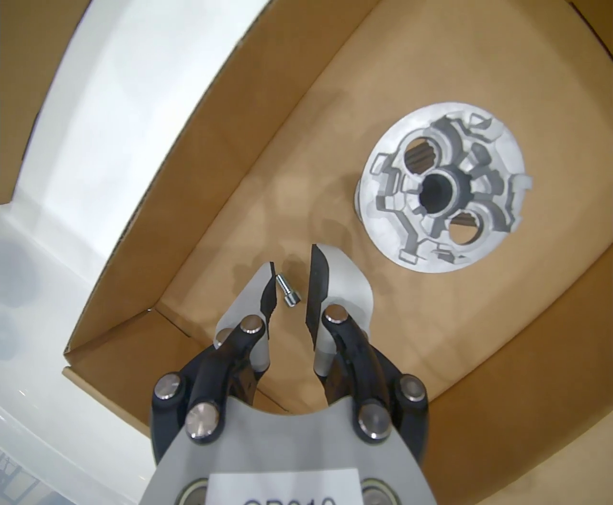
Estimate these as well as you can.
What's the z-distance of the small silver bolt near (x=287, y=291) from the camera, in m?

About 0.147m from the camera.

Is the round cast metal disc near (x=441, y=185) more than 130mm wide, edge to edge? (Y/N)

N.

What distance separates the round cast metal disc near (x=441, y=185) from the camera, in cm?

8.2cm, roughly.

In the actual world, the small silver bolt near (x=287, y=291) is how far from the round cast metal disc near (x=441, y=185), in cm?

Around 10.2cm, point to point.

